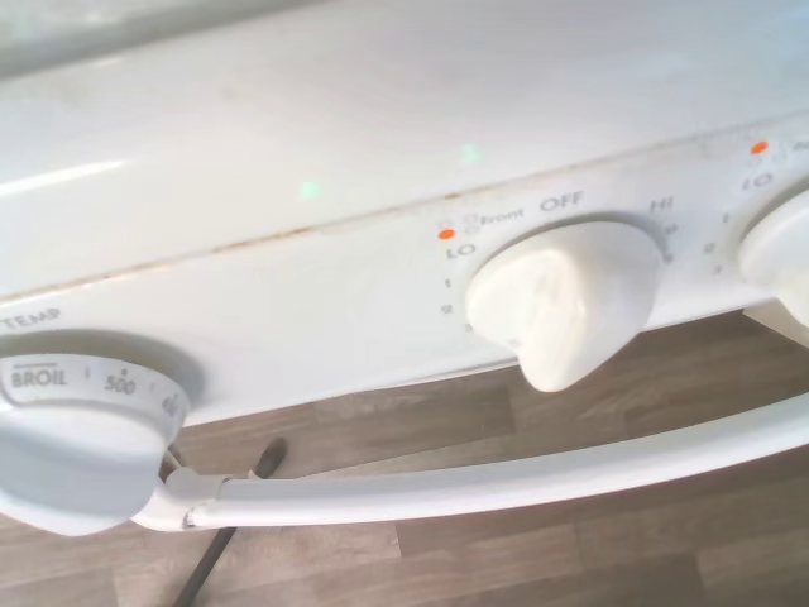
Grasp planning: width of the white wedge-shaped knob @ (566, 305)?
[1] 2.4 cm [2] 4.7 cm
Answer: 2
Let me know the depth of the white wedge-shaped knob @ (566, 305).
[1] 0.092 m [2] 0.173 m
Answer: 2
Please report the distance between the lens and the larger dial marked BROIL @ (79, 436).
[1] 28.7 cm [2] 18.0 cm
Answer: 2
